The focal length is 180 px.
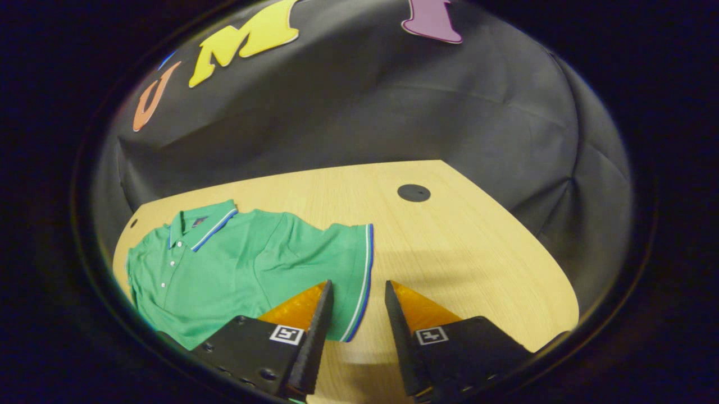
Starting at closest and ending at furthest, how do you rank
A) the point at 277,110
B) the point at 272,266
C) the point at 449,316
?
the point at 449,316, the point at 272,266, the point at 277,110

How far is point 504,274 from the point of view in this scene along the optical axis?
0.452 ft

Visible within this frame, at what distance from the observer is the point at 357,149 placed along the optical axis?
1.252 ft

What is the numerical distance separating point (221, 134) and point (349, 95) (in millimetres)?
323

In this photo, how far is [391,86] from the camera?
0.28 meters

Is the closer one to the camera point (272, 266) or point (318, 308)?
point (318, 308)

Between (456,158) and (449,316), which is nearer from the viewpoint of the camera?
(449,316)

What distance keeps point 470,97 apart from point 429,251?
1.207 ft

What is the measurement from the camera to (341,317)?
120 millimetres

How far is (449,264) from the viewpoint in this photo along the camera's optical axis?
16.4 cm

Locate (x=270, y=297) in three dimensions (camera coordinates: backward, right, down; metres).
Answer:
(-0.131, -0.084, 0.096)

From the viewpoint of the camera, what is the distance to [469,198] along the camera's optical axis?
0.26m

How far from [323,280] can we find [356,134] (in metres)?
0.33

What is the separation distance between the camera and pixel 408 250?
186mm

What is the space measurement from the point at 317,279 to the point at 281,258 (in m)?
0.05

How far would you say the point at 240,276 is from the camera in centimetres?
14.6

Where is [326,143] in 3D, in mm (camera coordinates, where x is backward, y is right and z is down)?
(-367, -77, -157)

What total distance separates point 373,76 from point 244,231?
0.38 meters

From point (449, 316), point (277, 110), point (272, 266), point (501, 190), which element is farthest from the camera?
point (501, 190)

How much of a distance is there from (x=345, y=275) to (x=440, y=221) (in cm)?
14.4

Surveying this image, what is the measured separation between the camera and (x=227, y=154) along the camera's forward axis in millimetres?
345

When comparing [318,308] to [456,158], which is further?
[456,158]

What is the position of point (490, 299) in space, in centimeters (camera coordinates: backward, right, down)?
(-11.8, 12.6, 10.3)
